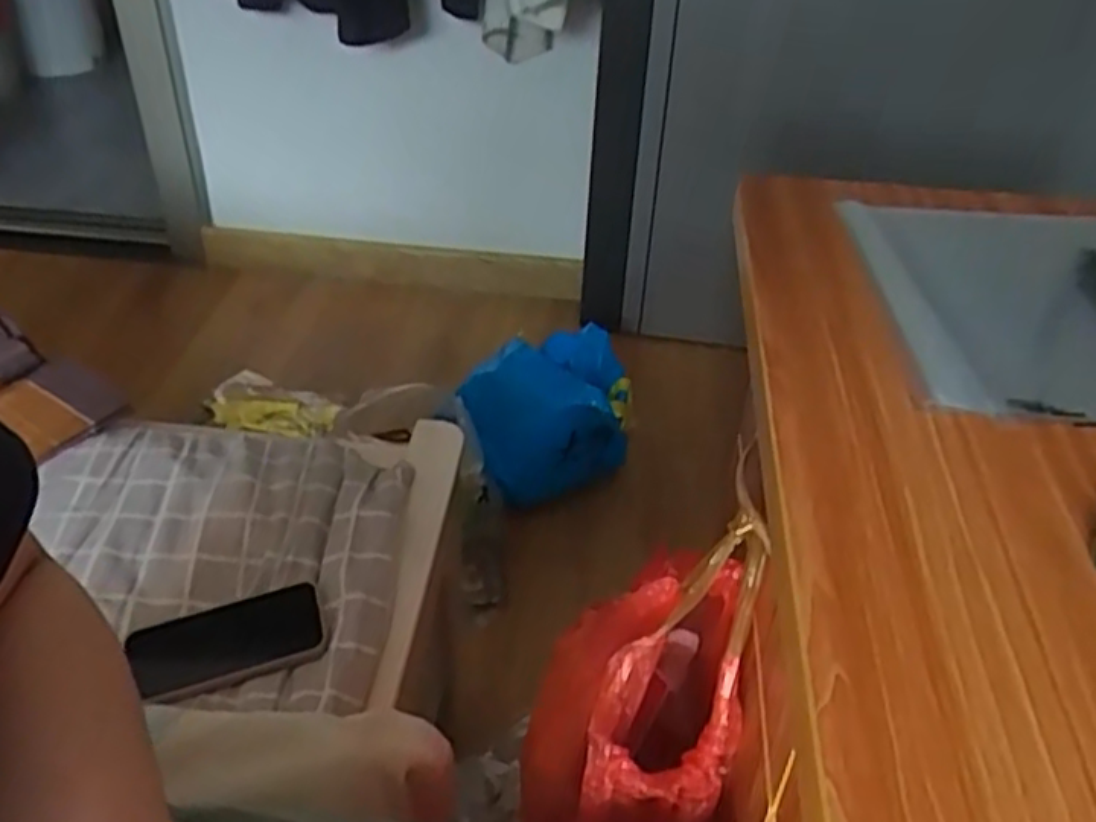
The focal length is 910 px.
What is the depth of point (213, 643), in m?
0.684
